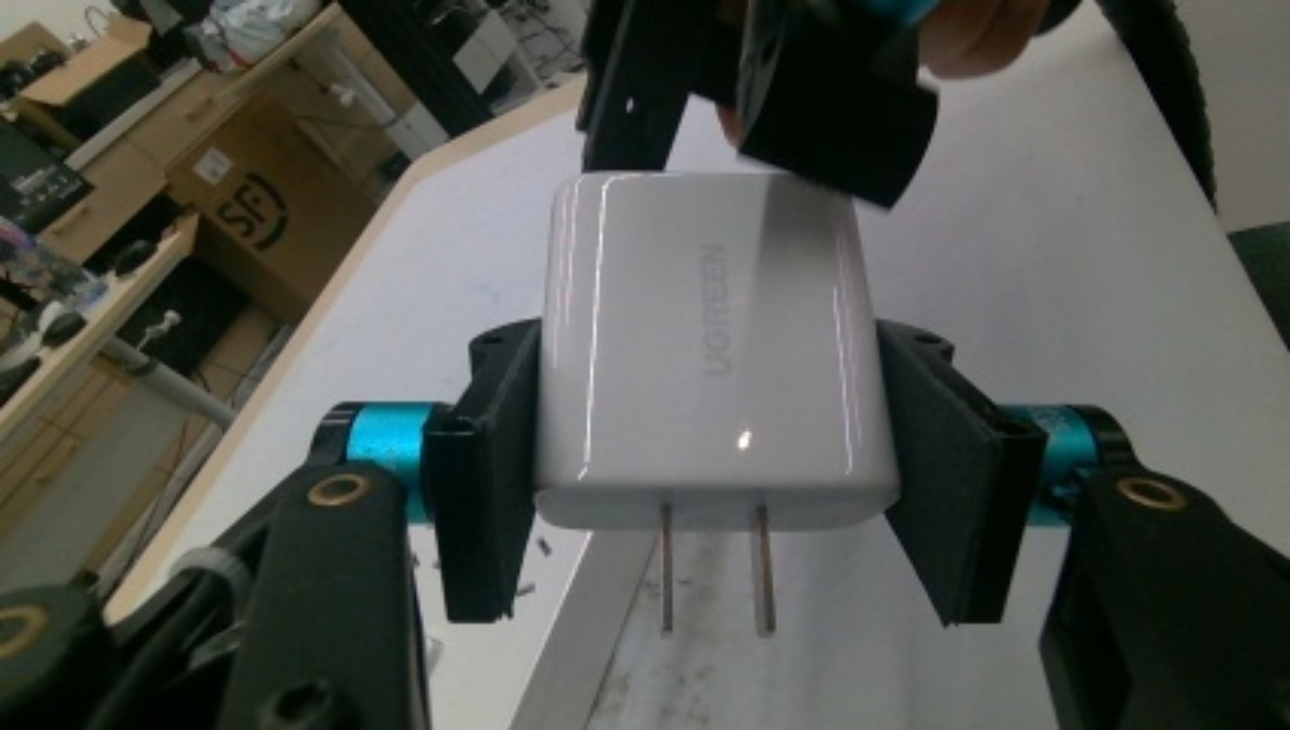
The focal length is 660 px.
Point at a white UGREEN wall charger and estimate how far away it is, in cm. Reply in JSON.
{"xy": [713, 403], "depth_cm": 9.4}
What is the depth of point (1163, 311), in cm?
18.0
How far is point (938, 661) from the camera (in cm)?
15.4
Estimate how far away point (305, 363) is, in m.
0.46
